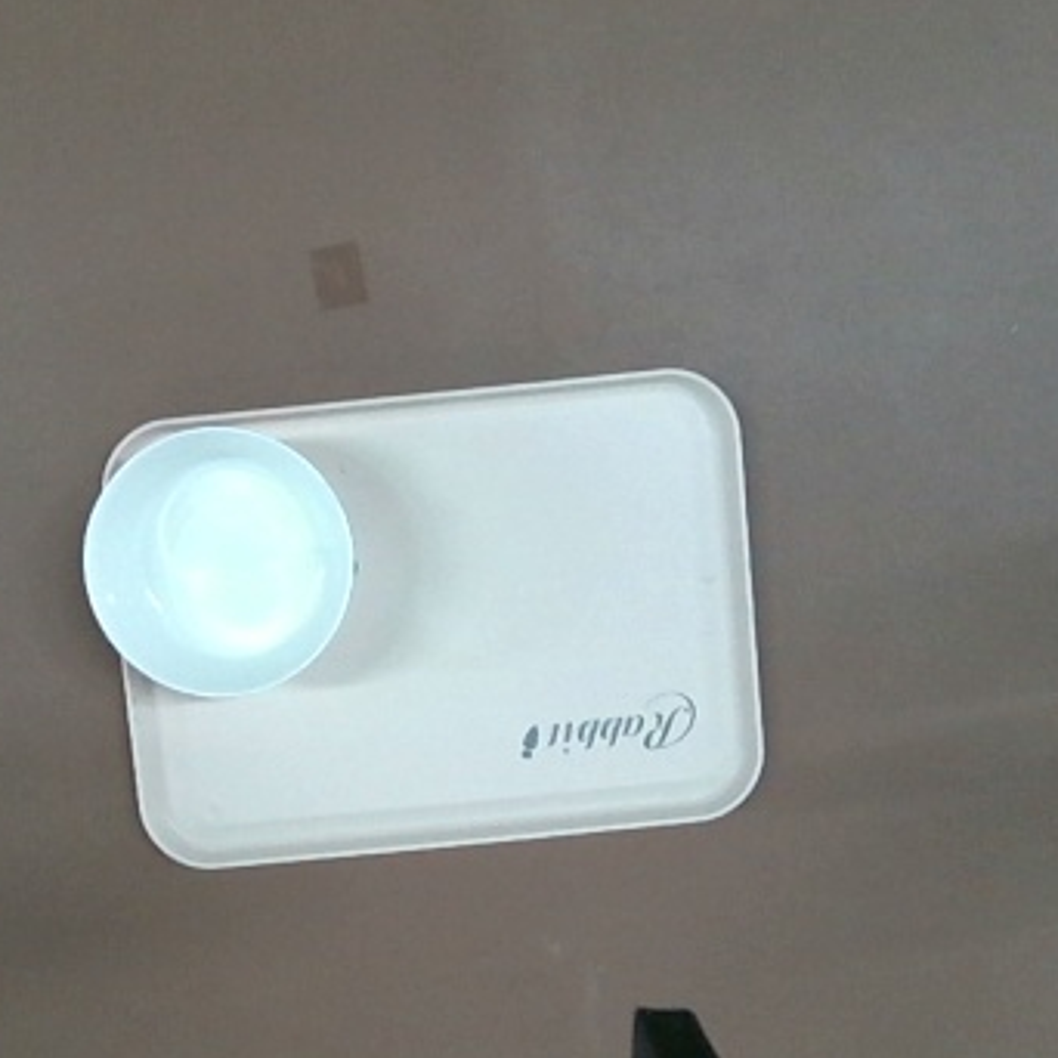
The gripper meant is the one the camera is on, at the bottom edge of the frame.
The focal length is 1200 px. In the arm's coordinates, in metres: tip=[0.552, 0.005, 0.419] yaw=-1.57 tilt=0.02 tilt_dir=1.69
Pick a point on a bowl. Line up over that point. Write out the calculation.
Bowl: pixel (215, 546)
Going straight down, the gripper lands at: (356, 631)
Offset right in the picture ~ -0.066 m
Offset up in the picture ~ 0.044 m
Picture right, in the arm's axes = (cos(yaw), sin(yaw)) = (cos(-1.57), sin(-1.57)) = (0.001, -1.000)
Picture up, in the arm's axes = (-sin(yaw), cos(yaw)) = (1.000, 0.001)
Move = offset right * picture right + offset up * picture up = -0.066 * (0.001, -1.000) + 0.044 * (1.000, 0.001) = (0.044, 0.066) m
Target = tip + move = (0.552, 0.005) + (0.044, 0.066) = (0.596, 0.071) m
Length of the move = sqrt(0.044**2 + 0.066**2) = 0.079 m
Already lined up (within 0.02 m)? 0.079 >= 0.02, so no
